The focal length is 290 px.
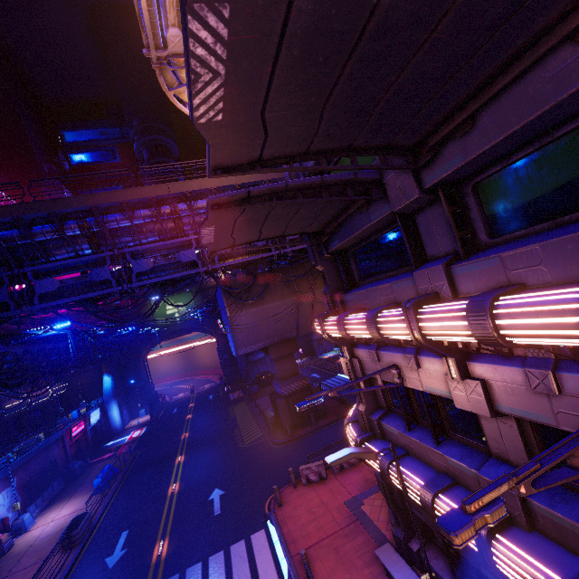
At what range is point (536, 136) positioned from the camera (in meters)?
4.39

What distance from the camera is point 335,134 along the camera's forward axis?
4688 millimetres

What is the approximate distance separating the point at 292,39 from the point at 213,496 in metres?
23.1

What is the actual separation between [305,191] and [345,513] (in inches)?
592

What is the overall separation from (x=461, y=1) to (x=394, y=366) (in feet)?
25.1

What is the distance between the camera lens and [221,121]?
11.7 ft

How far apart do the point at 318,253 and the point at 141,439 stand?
36720 millimetres

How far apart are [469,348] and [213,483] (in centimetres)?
2102

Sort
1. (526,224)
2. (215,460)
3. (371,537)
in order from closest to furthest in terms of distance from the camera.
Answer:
(526,224)
(371,537)
(215,460)

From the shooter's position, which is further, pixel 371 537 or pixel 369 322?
pixel 371 537

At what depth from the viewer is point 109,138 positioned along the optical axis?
61031 mm

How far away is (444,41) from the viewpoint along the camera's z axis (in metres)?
3.36

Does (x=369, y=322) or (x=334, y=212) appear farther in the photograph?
(x=334, y=212)

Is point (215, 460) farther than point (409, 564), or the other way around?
point (215, 460)

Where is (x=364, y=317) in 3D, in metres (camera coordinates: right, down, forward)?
(2.07, 0.79, 8.02)

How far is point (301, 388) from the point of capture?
26188 mm

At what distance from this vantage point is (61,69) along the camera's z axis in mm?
57156

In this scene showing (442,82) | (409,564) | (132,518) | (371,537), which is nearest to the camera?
(442,82)

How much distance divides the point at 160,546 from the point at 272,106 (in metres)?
21.0

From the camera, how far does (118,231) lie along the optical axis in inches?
699

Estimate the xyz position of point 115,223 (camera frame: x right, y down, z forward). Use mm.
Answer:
(-10170, -3883, 16906)

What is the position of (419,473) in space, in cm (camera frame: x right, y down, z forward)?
(364, 516, 812)

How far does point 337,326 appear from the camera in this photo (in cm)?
940
